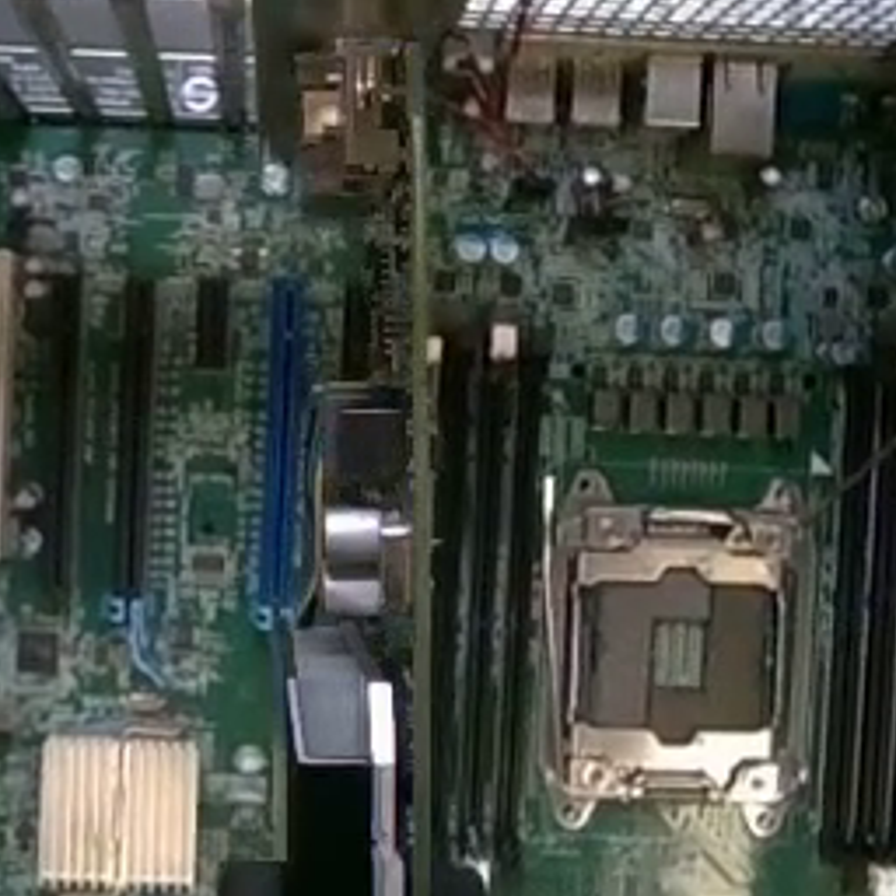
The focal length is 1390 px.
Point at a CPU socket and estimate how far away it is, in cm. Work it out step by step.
Position in the image: (666, 600)
Endpoints: (666, 796), (675, 509)
Apparent size = sqrt((675 - 666)^2 + (796 - 509)^2) = 287 px
Actual size ≈ 8.2 cm
Distance from the camera = focal length * actual size / apparent size = 1390 * 8.2 / 287 = 39.7 cm
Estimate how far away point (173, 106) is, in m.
0.367
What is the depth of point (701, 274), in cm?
38.9
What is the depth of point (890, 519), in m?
0.391
